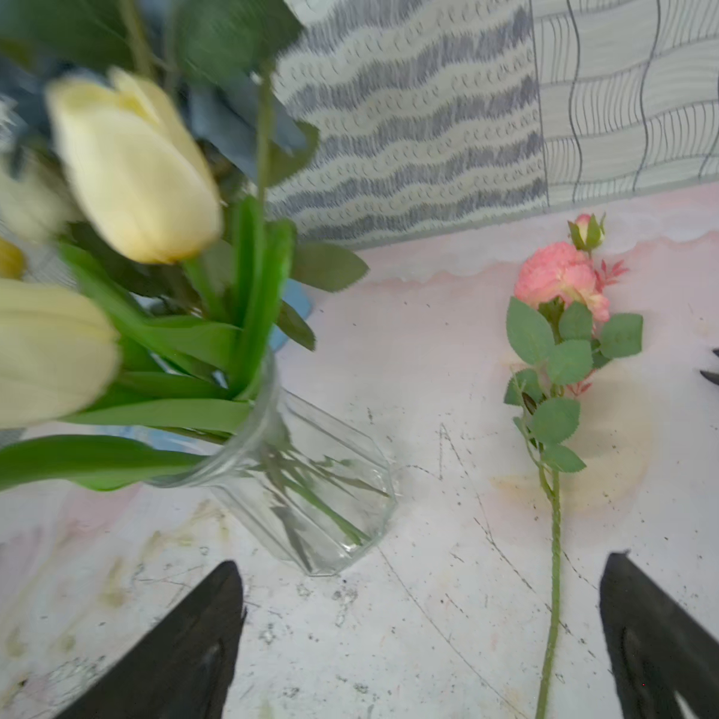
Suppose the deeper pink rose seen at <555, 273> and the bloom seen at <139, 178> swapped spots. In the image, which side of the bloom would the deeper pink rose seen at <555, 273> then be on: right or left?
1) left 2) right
1)

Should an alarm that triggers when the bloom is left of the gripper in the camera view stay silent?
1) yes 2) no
2)

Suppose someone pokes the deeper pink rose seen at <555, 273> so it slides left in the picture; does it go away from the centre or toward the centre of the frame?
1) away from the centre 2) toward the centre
2)

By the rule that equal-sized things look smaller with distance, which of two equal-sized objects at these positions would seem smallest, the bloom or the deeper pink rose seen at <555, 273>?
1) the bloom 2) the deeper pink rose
2)

